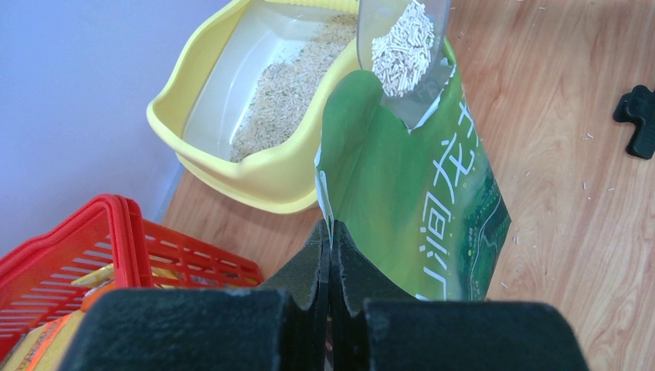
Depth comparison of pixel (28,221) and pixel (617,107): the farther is pixel (28,221).
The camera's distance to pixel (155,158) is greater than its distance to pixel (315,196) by 205 mm.
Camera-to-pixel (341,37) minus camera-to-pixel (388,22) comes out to 308 mm.
